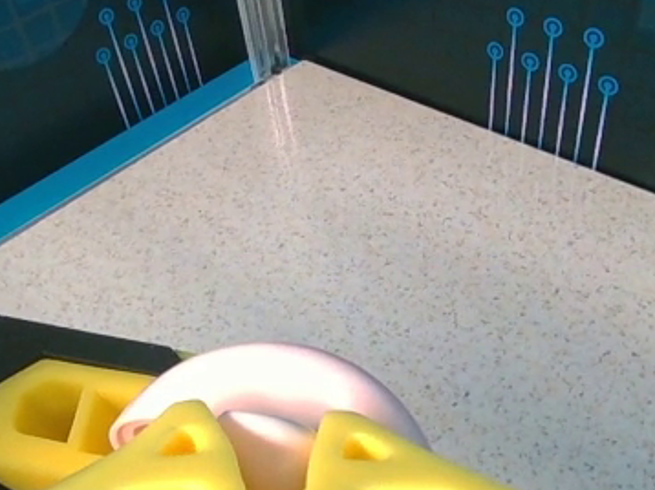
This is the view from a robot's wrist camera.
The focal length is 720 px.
the surface at <284, 191> depth beyond the surface at <107, 370> = 57 centimeters
the surface at <423, 244> z distance from camera = 62 centimeters
the surface at <509, 481> vs the surface at <335, 138> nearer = The surface at <509, 481>
Distance (the surface at <273, 150>, the surface at <423, 244>) = 21 centimeters
the surface at <211, 125> depth value = 79 centimeters
